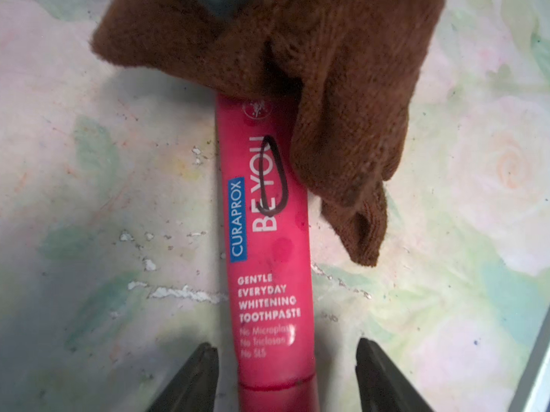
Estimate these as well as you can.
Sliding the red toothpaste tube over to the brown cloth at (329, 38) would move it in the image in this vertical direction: up.
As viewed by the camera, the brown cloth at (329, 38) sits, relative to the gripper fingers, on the right.
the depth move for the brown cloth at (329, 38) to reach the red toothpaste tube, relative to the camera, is farther
